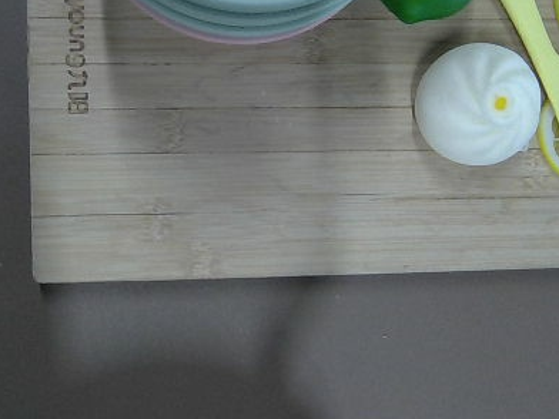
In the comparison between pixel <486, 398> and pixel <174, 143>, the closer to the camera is pixel <174, 143>.
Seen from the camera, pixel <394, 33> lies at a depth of 13.2 inches.
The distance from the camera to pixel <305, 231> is 13.4 inches.
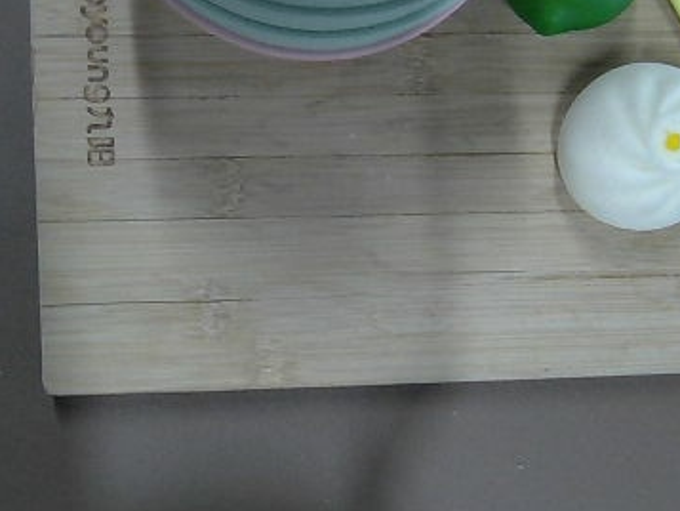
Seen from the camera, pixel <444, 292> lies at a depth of 13.1 inches.
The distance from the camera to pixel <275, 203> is 12.9 inches.
